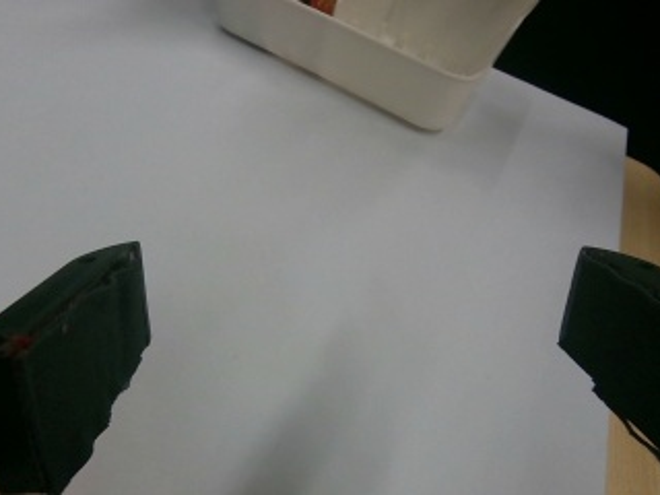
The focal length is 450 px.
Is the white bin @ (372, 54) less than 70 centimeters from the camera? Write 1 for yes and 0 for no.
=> 1
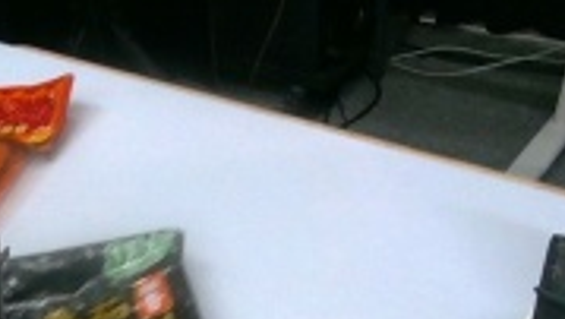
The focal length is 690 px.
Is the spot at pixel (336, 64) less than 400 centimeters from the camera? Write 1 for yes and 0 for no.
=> 1
